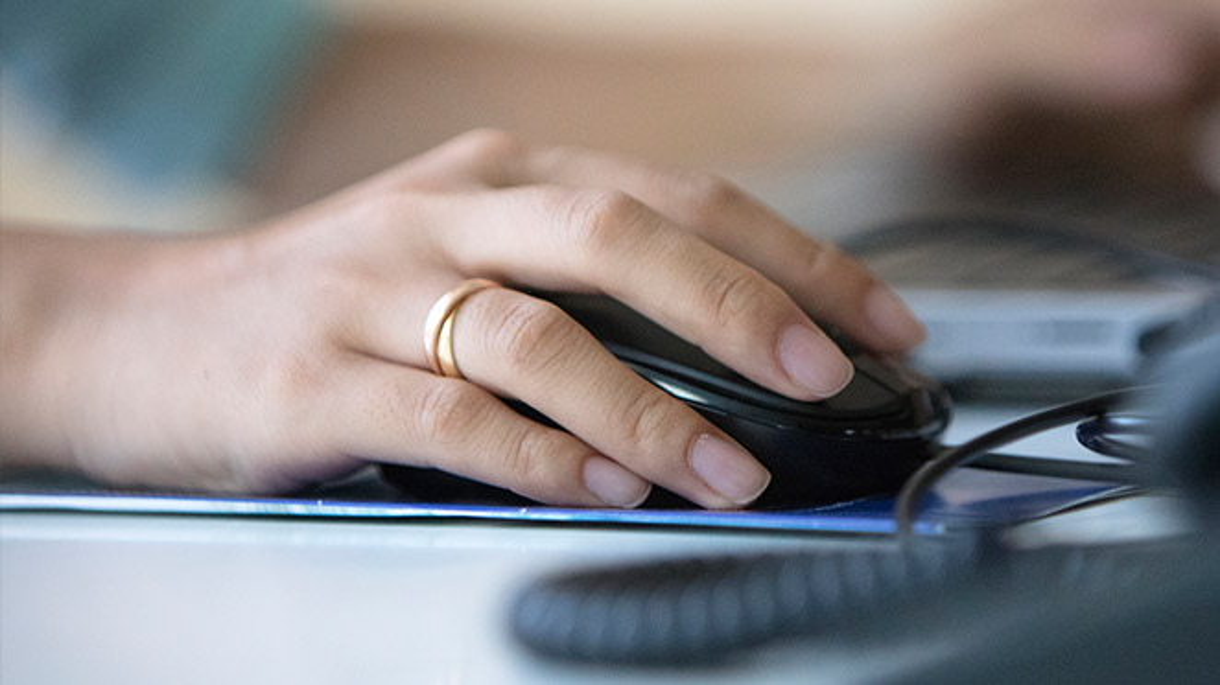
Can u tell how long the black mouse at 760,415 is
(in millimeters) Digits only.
105
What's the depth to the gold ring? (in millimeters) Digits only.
375
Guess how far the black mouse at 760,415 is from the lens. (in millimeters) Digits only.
348
